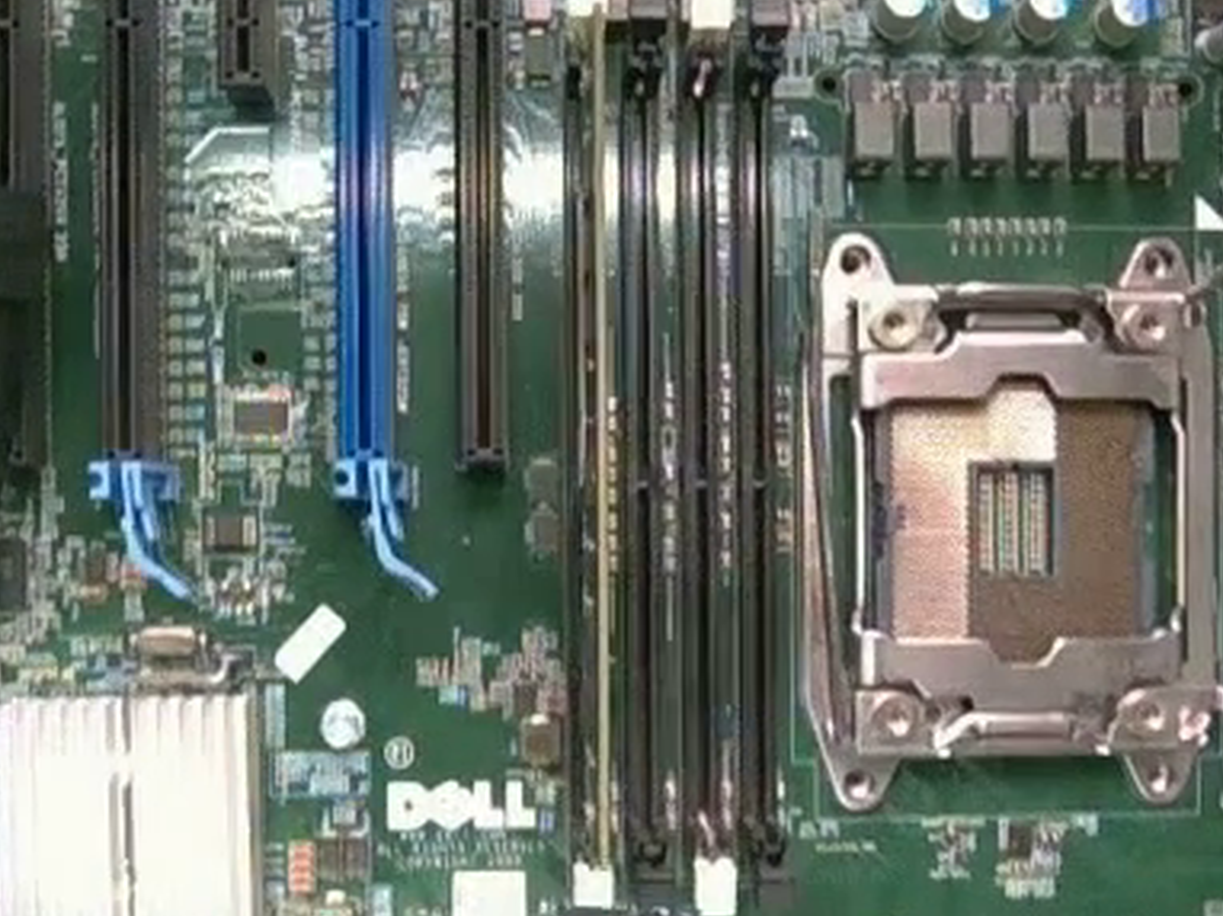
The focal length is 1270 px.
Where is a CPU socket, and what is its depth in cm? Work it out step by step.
Pixel: (1010, 456)
Endpoints: (1004, 283), (1014, 757)
Size in the image = √((1014 − 1004)² + (757 − 283)²) = 474 px
Actual size ≈ 8.5 cm
Distance from the camera = focal length × actual size / size in the image = 1270 × 8.5 / 474 = 22.8 cm
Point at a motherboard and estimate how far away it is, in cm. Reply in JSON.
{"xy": [625, 408], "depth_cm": 22.6}
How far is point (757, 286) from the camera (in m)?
0.226
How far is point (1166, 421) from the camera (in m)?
0.231
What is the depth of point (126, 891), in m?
0.219
